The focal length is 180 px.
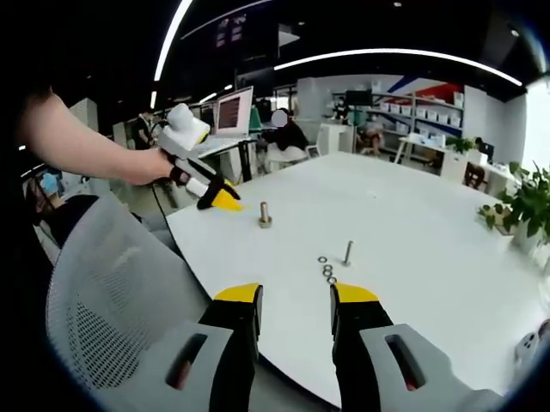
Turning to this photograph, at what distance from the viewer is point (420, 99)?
3.341 m

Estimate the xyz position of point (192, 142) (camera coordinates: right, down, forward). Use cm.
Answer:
(-14.5, -9.6, 23.6)

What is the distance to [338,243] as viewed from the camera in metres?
0.405

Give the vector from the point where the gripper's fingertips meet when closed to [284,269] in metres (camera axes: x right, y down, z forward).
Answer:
(-0.018, 0.071, 0.217)

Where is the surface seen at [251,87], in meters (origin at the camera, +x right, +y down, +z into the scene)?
(-0.165, -0.540, 0.689)

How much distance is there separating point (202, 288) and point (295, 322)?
199 millimetres

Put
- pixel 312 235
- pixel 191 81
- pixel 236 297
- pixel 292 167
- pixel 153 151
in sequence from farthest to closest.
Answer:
pixel 191 81 > pixel 292 167 > pixel 312 235 > pixel 153 151 > pixel 236 297

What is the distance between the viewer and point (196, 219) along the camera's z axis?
0.526 m

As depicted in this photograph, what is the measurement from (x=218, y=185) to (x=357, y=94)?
4.368 m

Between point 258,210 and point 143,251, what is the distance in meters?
0.364

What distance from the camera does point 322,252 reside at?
380mm

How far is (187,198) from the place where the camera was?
1.942 metres

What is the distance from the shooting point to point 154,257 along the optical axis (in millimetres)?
265

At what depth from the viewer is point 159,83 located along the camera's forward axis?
3050mm

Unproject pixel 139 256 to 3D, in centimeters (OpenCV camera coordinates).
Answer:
(-25.6, 8.6, 22.8)

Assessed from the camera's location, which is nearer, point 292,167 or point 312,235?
point 312,235

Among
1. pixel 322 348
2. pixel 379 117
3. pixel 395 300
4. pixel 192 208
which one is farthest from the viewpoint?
pixel 379 117

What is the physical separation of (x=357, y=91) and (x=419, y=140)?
79.06 inches

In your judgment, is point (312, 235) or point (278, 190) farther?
point (278, 190)

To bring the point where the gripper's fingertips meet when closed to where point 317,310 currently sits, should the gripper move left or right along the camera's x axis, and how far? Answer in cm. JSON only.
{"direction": "right", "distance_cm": 3.7}

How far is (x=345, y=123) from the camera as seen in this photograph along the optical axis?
4.128 metres

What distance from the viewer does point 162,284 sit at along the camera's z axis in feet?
0.788

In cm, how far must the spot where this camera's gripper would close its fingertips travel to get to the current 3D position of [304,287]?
19.9

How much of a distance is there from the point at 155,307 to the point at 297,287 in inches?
9.81

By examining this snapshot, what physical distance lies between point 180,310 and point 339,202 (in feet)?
1.721

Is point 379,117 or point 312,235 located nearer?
point 312,235

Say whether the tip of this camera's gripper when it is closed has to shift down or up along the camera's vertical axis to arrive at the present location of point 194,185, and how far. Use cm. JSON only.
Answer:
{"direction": "up", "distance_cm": 8.7}
